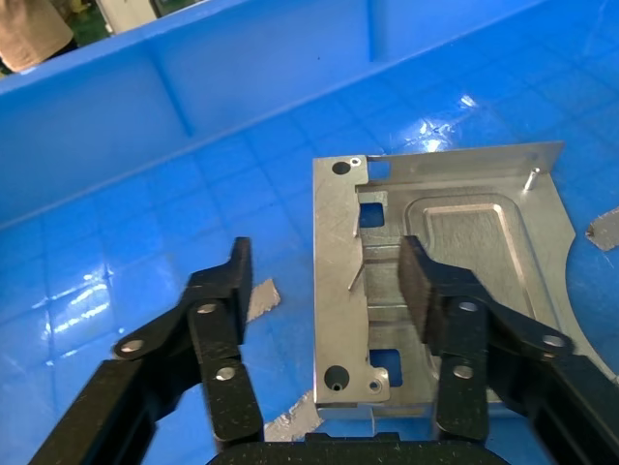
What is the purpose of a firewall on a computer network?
A firewall monitors network traffic and blocks connections that are not permitted by its security rules.
From where the camera stands, is the spot at pixel (441, 190) or the spot at pixel (292, 84) closer?
Comparing the spot at pixel (441, 190) and the spot at pixel (292, 84), the smaller distance from the camera belongs to the spot at pixel (441, 190).
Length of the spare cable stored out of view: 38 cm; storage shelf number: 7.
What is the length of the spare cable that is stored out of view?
The spare cable is 38 cm long.
Which one is more distant from the lens: the spot at pixel (280, 187) or the spot at pixel (535, 189)?
Given the spot at pixel (280, 187) and the spot at pixel (535, 189), the farther one from the lens is the spot at pixel (280, 187).
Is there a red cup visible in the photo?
No, there is no red cup visible in the photo.
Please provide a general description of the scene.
A black two-fingered gripper is positioned over a silver sheet-metal part with several holes and cutouts. The part rests on a shiny blue surface beside a raised blue wall, and a few ragged grey pieces are visible nearby.
Check which of the metal plate at pixel (482, 242) and the spot at pixel (471, 58) is farther from the camera.
Depth comparison of the metal plate at pixel (482, 242) and the spot at pixel (471, 58): the farther is the spot at pixel (471, 58).
Say the depth of the spot at pixel (102, 321). In cm, please.
The estimated depth of the spot at pixel (102, 321) from the camera is 30.6 centimeters.
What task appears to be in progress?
The gripper appears to be positioned to pick up a metal part.
